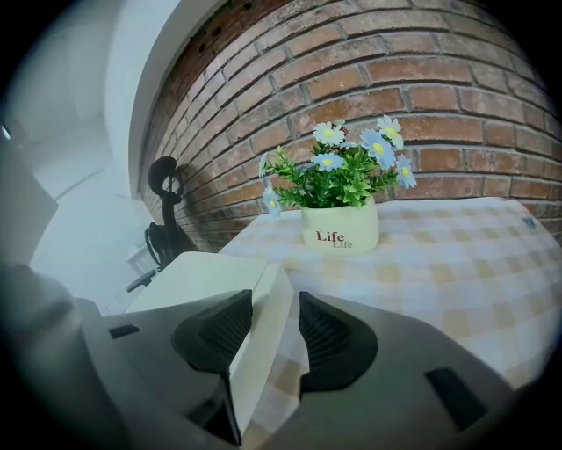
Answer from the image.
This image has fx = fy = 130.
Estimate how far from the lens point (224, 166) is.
412mm
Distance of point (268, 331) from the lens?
109mm
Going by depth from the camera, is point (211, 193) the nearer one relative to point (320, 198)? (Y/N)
N
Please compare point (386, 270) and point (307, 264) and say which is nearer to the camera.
point (386, 270)
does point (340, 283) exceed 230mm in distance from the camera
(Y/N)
N
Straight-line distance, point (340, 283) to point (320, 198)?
114mm
